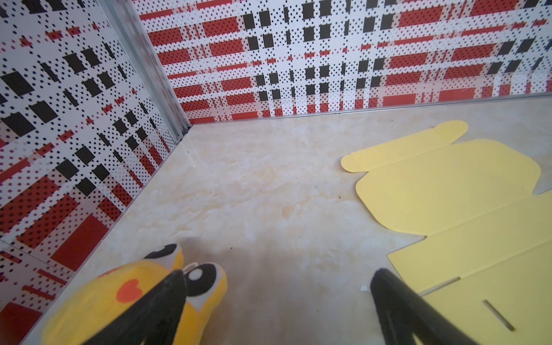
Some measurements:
Approaching the yellow plush toy near x=119, y=298: gripper up or down in frame?
A. down B. up
-> A.
Would the gripper have to move left to line up with the yellow plush toy near x=119, y=298?
A. No B. Yes
-> B.
